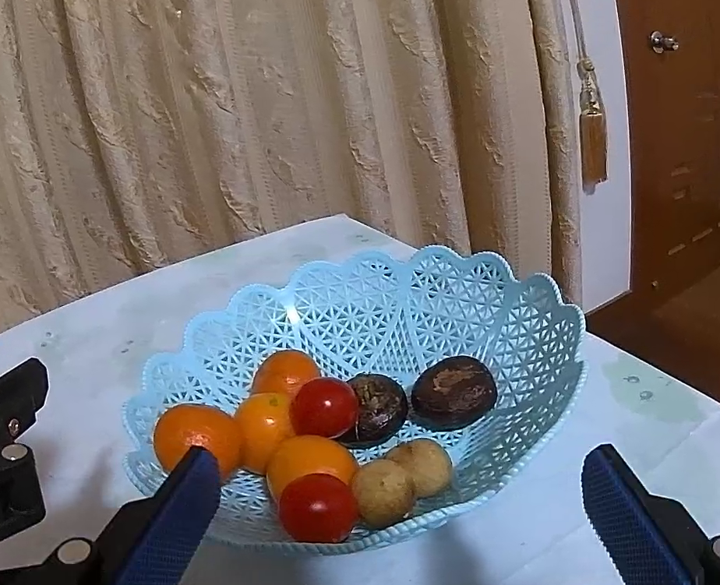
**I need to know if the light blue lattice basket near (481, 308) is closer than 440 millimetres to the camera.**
yes

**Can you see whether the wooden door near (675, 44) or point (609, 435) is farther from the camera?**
the wooden door near (675, 44)

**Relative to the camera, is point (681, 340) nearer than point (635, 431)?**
no

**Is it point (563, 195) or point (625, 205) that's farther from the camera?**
point (625, 205)

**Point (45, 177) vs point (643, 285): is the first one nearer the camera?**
yes

